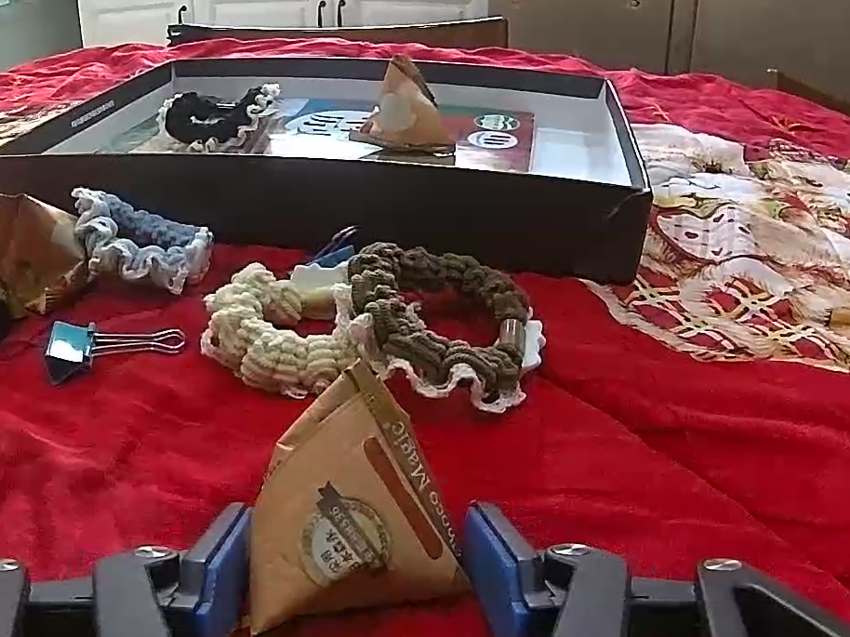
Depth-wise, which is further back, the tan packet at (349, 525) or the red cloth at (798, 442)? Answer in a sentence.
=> It's the red cloth.
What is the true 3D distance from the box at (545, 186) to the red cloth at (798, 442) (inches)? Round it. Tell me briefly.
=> Just about 5 inches.
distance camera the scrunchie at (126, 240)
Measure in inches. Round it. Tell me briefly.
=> Somewhere near 10 inches.
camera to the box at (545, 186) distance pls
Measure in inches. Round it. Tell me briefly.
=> Approximately 10 inches.
